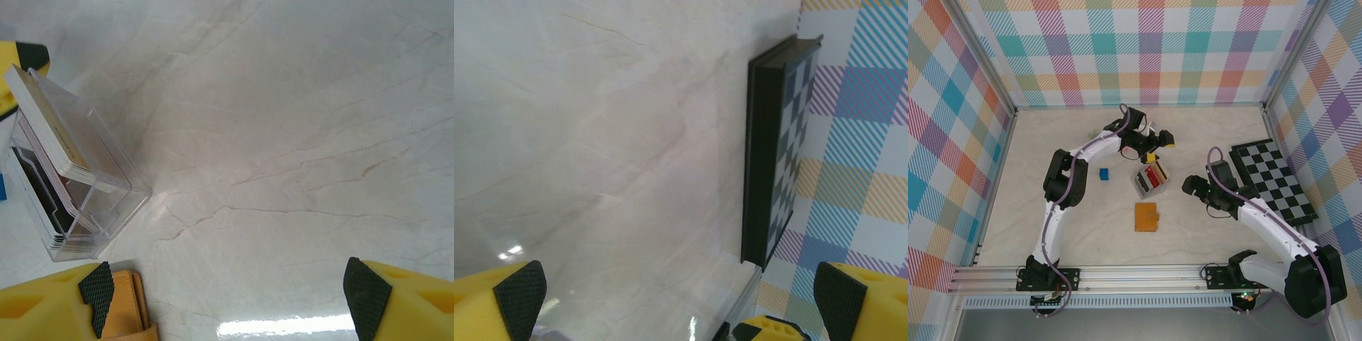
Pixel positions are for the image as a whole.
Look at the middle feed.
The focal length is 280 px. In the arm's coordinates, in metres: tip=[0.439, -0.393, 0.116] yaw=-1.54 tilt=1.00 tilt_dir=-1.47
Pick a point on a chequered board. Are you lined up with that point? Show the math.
Chequered board: pixel (773, 149)
Where the gripper would land if it went straight down: (526, 205)
Gap right in the image: about 0.296 m
Gap up in the image: about -0.046 m, after correcting for the viewing angle (in raw pixels, the point is above the landing spot)
Image right, in the arm's axes = (cos(yaw), sin(yaw)) = (cos(-1.54), sin(-1.54)) = (0.031, -1.000)
Image up, in the arm's axes = (-sin(yaw), cos(yaw)) = (1.000, 0.031)
Move = gap right * image right + gap up * image up = 0.296 * (0.031, -1.000) + (-0.046) * (1.000, 0.031) = (-0.037, -0.297) m
New position = tip + move = (0.439, -0.393) + (-0.037, -0.297) = (0.402, -0.690) m
Length of the move = sqrt((-0.037)^2 + (-0.297)^2) = 0.299 m
Lined up (within 0.02 m)? 0.299 >= 0.02, so no
